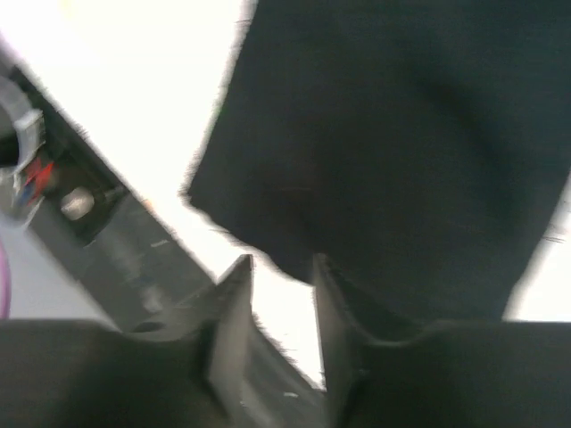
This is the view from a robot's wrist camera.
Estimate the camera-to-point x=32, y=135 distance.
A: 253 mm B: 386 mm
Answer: A
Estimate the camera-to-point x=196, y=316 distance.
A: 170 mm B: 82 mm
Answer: B
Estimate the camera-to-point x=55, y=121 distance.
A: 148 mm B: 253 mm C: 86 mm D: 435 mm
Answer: B
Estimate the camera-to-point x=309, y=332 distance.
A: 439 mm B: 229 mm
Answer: B
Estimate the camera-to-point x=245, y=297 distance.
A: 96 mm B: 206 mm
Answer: A
